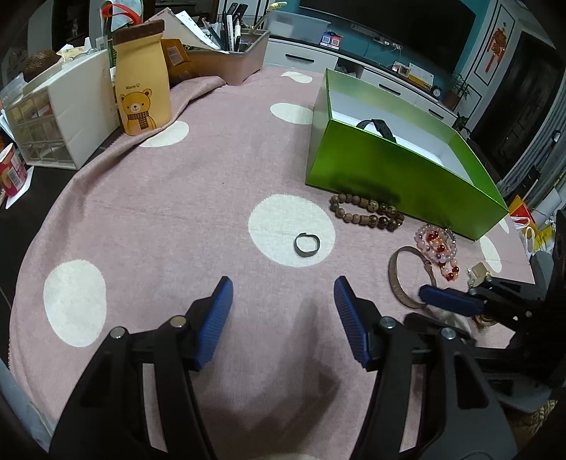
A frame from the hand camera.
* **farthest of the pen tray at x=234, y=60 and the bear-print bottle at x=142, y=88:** The pen tray.
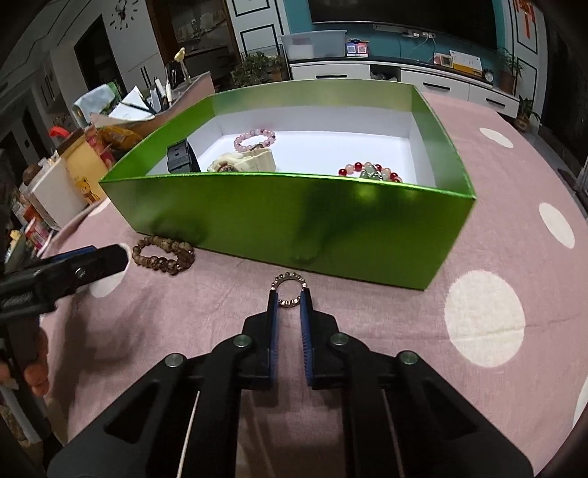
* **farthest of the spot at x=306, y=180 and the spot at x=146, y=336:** The spot at x=146, y=336.
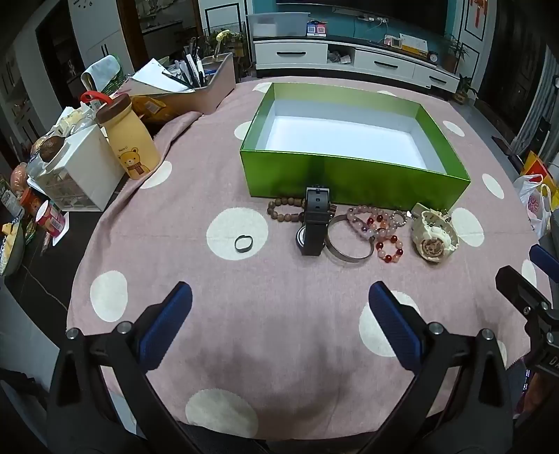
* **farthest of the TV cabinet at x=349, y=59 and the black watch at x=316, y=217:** The TV cabinet.
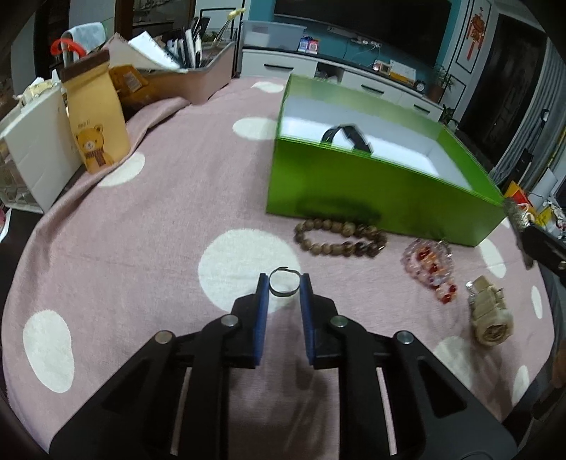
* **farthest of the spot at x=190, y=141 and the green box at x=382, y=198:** The spot at x=190, y=141.
